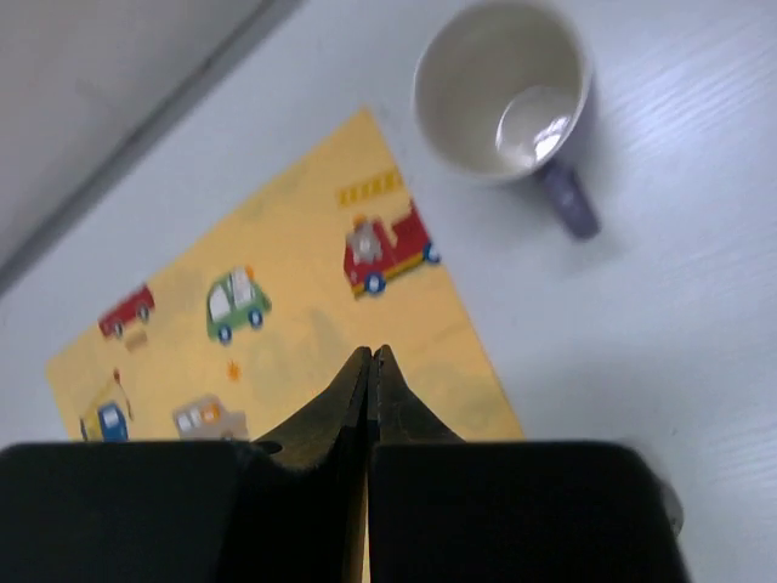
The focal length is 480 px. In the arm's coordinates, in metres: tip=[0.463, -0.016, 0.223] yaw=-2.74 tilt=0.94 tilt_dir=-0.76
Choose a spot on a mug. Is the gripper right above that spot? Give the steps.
Mug: pixel (503, 78)
Going straight down, the gripper lands at: (524, 311)
Error right in the picture ≈ -0.007 m
Error up in the picture ≈ 0.145 m
Picture right, in the arm's axes = (cos(yaw), sin(yaw)) = (cos(-2.74), sin(-2.74)) = (-0.920, -0.391)
Picture up, in the arm's axes = (-sin(yaw), cos(yaw)) = (0.391, -0.920)
Move = error right * picture right + error up * picture up = -0.007 * (-0.920, -0.391) + 0.145 * (0.391, -0.920) = (0.063, -0.131) m
New position = tip + move = (0.463, -0.016) + (0.063, -0.131) = (0.526, -0.147) m
Distance to move = sqrt(0.063^2 + (-0.131)^2) = 0.145 m
Lined up (within 0.02 m)? 0.145 >= 0.02, so no
